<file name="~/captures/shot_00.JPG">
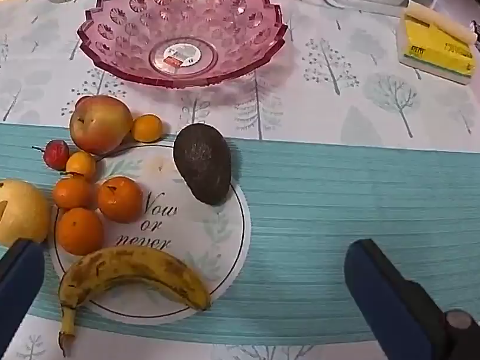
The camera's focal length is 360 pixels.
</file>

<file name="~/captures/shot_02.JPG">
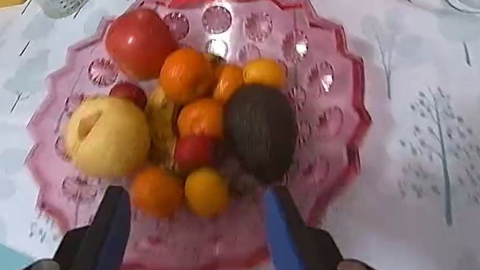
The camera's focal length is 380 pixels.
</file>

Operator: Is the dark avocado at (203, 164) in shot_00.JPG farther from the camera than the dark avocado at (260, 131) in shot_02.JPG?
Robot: yes
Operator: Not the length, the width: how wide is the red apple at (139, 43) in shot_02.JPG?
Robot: 2.3 inches
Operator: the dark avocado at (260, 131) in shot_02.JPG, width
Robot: 2.2 inches
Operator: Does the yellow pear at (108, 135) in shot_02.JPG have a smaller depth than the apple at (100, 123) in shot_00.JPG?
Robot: yes
